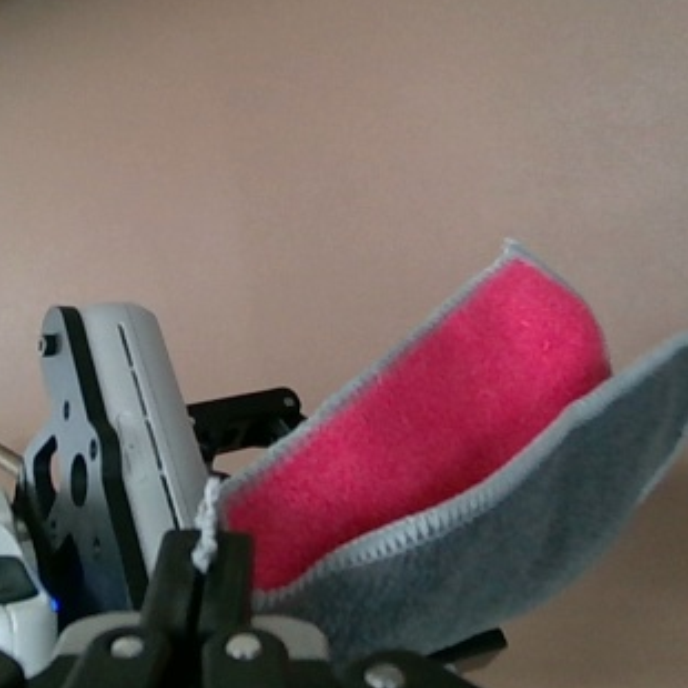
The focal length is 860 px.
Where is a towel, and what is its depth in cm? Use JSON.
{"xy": [482, 462], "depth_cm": 19.9}
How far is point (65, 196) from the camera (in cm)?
76.8
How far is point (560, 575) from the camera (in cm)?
20.0
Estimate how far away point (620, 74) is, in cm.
48.4
